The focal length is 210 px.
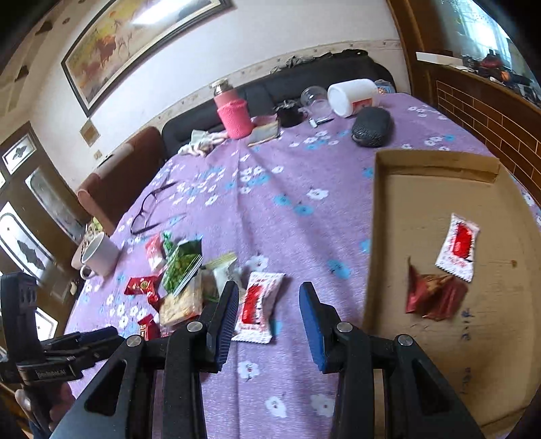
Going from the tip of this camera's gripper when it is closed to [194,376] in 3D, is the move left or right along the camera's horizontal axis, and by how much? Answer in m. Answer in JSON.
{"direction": "left", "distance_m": 0.025}

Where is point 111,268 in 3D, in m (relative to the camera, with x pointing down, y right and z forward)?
(0.073, -0.326, 0.340)

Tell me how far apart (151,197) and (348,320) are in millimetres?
547

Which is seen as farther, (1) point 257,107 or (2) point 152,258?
(1) point 257,107

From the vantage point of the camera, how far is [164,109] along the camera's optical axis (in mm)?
1495

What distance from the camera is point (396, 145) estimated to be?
0.895 feet

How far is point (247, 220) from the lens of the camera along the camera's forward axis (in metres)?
0.281

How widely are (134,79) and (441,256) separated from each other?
2.266 meters

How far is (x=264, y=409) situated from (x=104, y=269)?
0.400 metres

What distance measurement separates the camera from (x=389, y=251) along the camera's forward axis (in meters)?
0.174

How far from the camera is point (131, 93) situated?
1320 mm

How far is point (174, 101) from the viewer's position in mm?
1445

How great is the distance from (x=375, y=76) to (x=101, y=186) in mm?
2010

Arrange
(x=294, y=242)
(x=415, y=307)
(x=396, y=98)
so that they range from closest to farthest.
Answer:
(x=415, y=307) < (x=294, y=242) < (x=396, y=98)

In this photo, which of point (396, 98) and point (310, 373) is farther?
point (396, 98)

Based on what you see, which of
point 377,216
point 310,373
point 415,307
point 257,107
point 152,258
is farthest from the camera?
point 257,107

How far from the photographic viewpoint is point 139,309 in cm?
24.8

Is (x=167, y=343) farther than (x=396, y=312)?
No

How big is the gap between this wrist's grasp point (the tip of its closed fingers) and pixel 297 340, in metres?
0.064

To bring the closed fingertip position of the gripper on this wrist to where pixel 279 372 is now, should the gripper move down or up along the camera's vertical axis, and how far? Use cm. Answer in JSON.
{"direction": "down", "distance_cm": 7.7}

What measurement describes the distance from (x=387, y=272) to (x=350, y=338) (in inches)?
4.67

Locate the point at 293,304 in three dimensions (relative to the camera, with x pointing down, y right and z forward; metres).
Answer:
(0.065, 0.024, 0.180)

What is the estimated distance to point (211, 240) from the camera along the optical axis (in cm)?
28.5

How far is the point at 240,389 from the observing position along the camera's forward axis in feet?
0.457

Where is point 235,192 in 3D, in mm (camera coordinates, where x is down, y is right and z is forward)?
(-67, -53, 337)

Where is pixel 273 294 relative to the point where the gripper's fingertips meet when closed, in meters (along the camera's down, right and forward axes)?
(0.020, 0.005, 0.056)

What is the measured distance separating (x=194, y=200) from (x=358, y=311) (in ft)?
1.135
